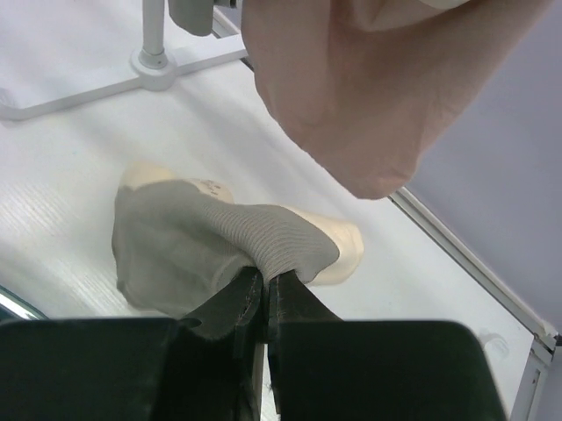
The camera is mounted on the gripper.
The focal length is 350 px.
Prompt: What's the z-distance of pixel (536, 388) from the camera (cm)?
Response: 50.2 cm

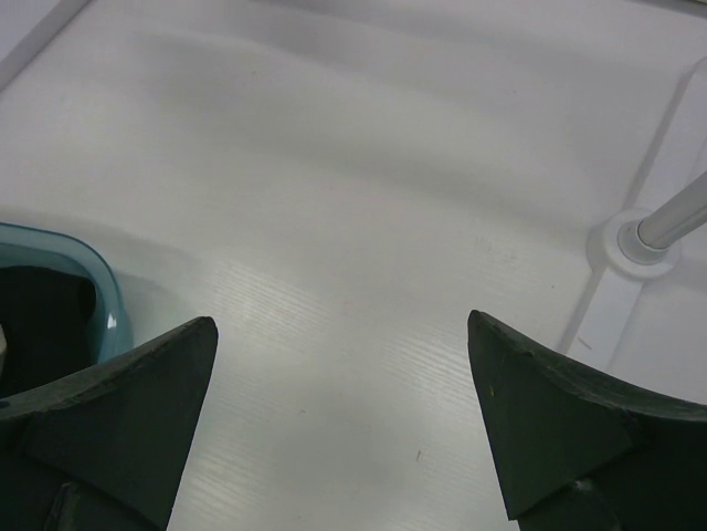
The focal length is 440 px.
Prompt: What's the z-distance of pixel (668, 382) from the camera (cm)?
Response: 32.0 cm

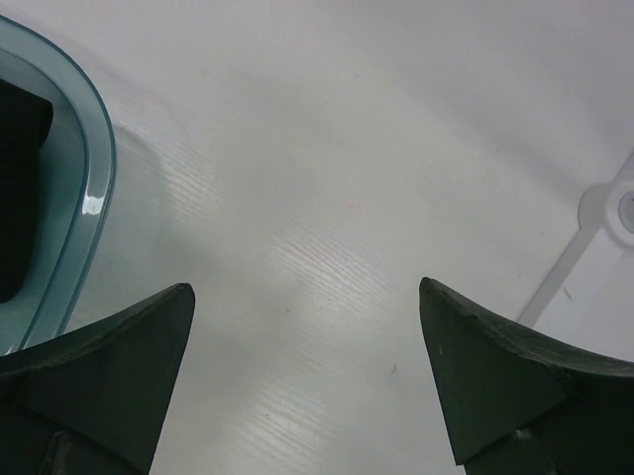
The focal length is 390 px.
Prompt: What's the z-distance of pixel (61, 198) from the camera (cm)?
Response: 23.3 cm

